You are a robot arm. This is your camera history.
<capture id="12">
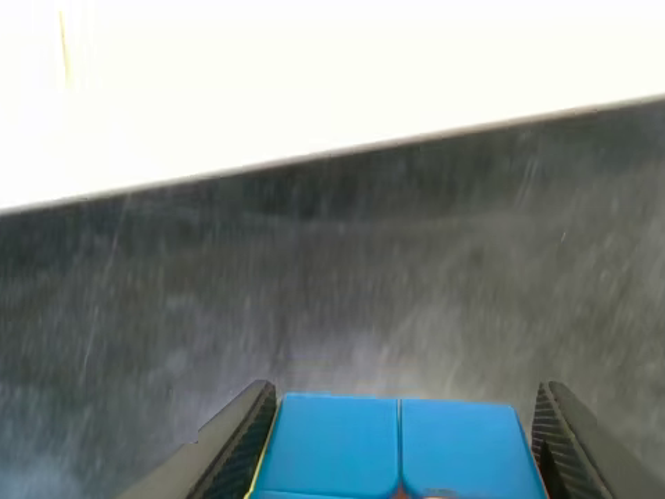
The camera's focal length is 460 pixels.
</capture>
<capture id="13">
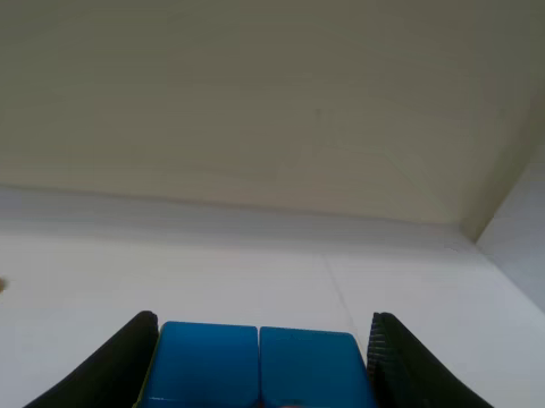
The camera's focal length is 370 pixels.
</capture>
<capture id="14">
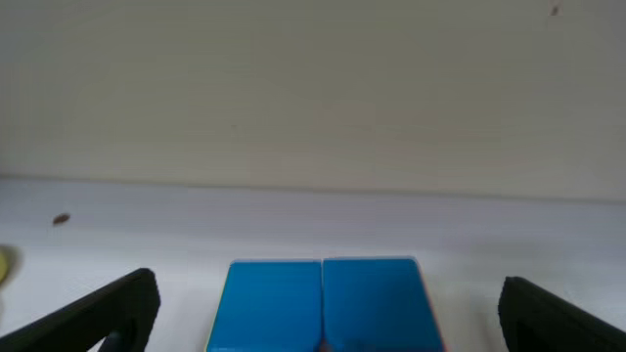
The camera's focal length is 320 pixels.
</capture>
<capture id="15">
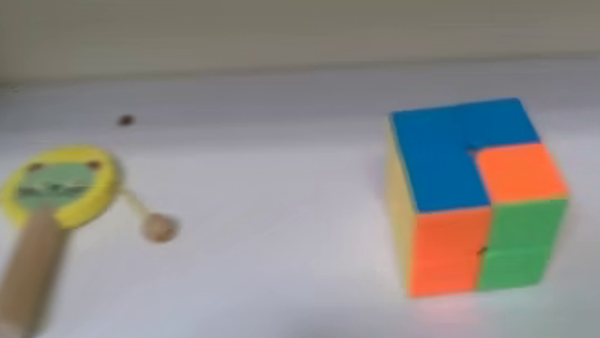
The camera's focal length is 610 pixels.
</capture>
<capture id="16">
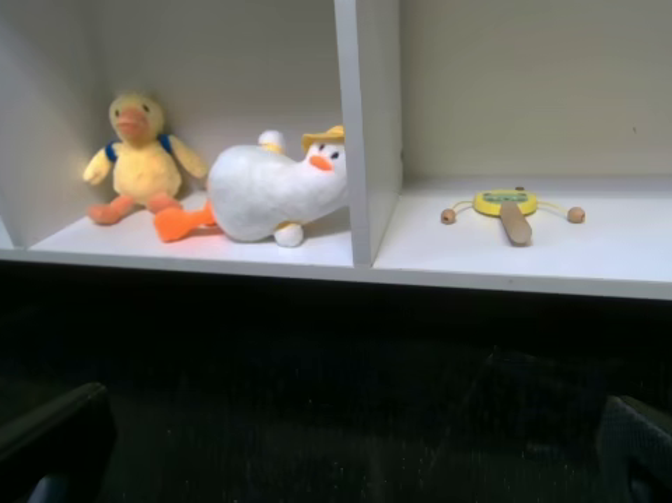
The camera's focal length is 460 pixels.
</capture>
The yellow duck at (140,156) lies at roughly 45 cm from the camera.
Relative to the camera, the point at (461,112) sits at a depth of 45 cm.
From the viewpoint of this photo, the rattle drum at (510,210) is 36 cm away.
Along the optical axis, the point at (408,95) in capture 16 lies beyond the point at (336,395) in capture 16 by 11 cm.
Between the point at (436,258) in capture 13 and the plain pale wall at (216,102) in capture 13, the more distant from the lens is the point at (436,258) in capture 13.
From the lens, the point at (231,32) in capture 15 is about 32 cm away.
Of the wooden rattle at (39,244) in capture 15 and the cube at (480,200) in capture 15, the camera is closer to the cube.
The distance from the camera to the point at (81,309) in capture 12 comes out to 32 cm.
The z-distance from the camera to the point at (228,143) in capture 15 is 30 cm.
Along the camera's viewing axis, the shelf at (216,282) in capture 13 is 26 cm out.
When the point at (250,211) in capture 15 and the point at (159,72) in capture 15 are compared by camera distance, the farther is the point at (159,72) in capture 15.
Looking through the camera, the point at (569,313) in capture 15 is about 22 cm away.
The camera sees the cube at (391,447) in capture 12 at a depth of 7 cm.
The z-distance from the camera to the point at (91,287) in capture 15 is 25 cm.
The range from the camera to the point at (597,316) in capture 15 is 22 cm.
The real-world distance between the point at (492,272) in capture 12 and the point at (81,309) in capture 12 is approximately 28 cm.
